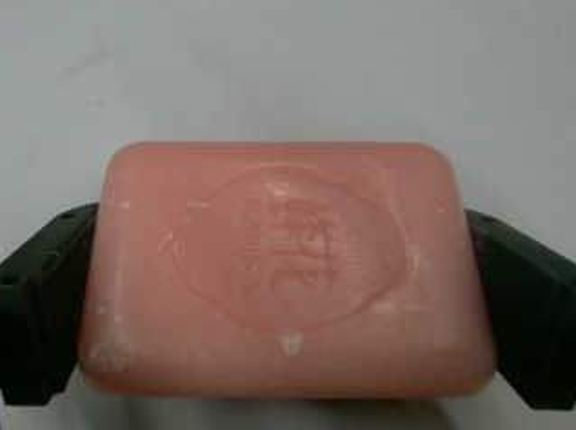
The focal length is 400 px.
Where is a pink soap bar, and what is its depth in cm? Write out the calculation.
Location: (284, 276)
Edge pixels: (92, 268), (477, 271)
Span in the image = √((477 - 92)² + (271 - 268)²) = 385 px
Physical span ≈ 7.6 cm
Distance = focal length · physical span / span in the image = 400 · 7.6 / 385 = 7.9 cm
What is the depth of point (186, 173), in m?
0.084
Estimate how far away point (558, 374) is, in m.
0.066
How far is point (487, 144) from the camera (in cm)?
12.2
